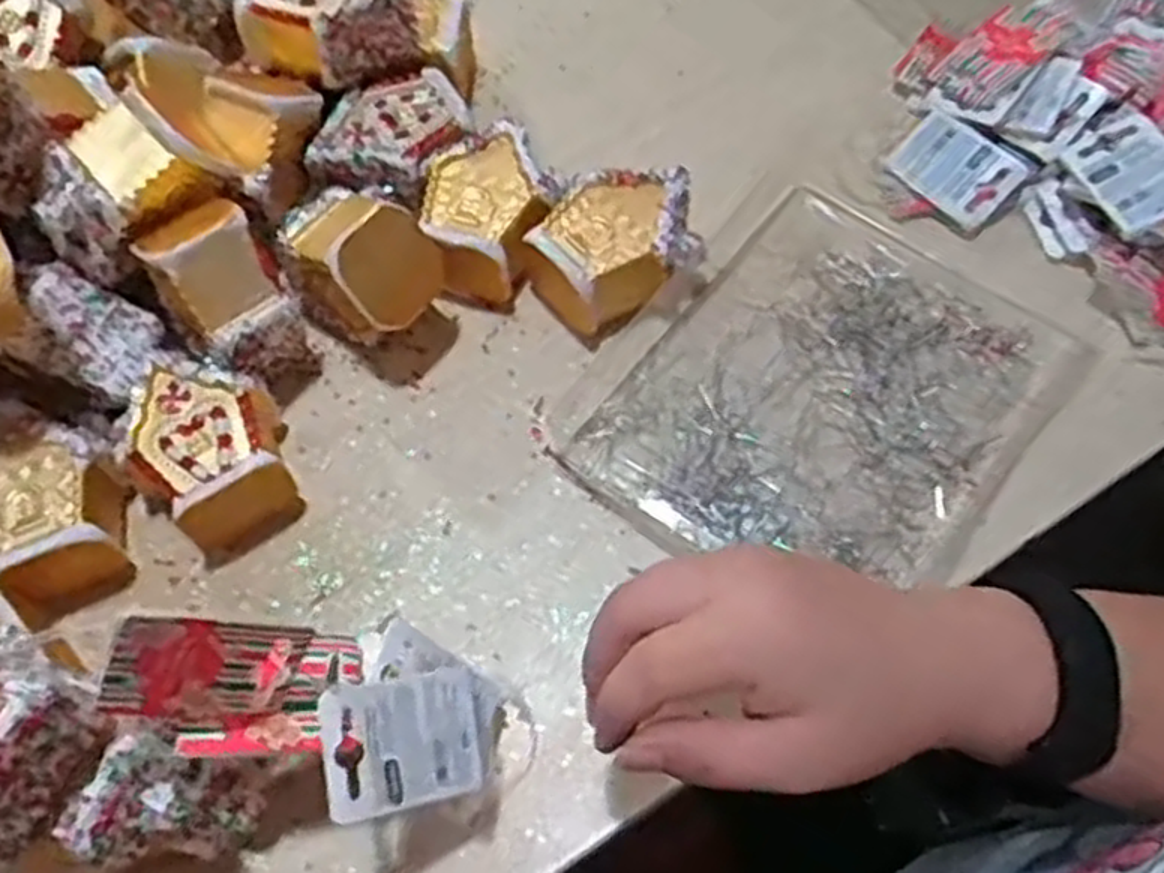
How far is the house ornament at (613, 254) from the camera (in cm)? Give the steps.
Edges: (536, 297), (688, 170)
Physical size: about 9.6 cm
Apparent size = sqrt((688 - 536)^2 + (297 - 170)^2) = 198 px
Focal length: about 1040 px
Depth = focal length * physical size / apparent size = 1040 * 9.6 / 198 = 50.4 cm
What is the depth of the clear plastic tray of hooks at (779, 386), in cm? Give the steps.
Edges: (618, 336), (957, 567)
Physical size: about 19.3 cm
Apparent size = sqrt((957 - 618)^2 + (567 - 336)^2) = 410 px
Depth = focal length * physical size / apparent size = 1040 * 19.3 / 410 = 49.0 cm
